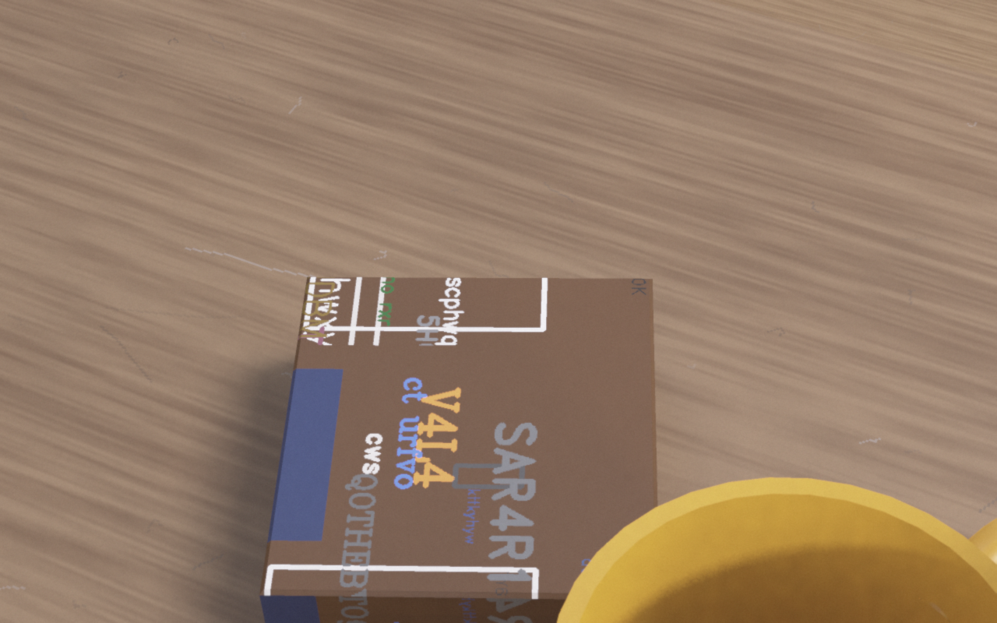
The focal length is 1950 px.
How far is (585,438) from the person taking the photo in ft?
1.242

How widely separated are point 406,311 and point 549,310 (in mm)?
30

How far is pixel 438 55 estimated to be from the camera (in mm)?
502

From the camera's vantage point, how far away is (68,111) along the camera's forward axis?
0.491m

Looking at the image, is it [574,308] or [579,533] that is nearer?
[579,533]

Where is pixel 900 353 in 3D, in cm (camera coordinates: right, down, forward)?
(8.8, 0.9, 42.5)

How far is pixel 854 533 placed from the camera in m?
0.284

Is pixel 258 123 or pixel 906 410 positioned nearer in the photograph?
pixel 906 410

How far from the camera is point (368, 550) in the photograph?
14.23 inches

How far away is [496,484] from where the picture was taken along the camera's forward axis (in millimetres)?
371

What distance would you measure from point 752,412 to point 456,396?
69 millimetres

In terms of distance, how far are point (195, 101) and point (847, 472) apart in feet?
0.637

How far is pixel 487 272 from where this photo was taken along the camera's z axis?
1.466ft

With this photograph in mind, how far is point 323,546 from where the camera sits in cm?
36.3

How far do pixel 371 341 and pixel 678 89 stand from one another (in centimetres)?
13.1

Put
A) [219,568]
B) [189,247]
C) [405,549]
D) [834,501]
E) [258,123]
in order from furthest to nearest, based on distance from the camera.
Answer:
[258,123] → [189,247] → [219,568] → [405,549] → [834,501]

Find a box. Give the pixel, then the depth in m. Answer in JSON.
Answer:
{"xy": [459, 447], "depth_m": 0.378}

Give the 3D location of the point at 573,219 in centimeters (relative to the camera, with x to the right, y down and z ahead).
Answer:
(1.8, -2.2, 45.8)
